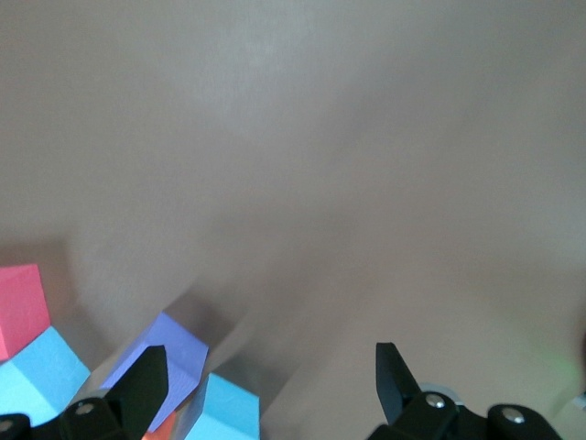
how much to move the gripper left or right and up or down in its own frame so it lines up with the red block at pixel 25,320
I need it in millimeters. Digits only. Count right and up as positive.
(-222, -42)
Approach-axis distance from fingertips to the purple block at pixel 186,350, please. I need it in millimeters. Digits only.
150
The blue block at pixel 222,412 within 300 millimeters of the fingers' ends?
yes
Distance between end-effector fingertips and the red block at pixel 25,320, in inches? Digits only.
10.4
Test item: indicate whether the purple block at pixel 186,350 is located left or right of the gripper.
left
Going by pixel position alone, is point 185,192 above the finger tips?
yes
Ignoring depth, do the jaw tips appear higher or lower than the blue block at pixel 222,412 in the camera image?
higher
